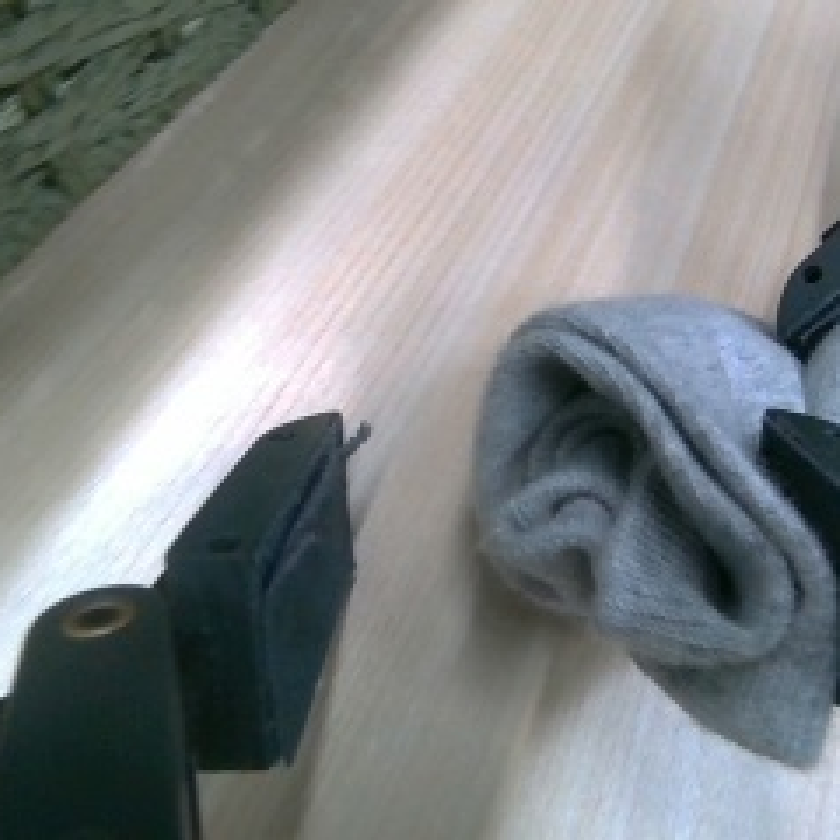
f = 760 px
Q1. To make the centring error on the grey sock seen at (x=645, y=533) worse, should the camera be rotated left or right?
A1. left

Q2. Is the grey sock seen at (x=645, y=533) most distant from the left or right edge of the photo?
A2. left

